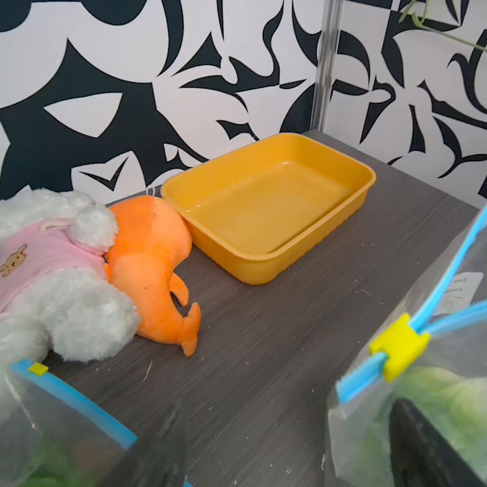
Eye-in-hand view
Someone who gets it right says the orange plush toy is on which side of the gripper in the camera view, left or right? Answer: left
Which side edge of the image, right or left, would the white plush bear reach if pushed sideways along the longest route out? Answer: right
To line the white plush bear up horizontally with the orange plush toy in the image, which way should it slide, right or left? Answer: right
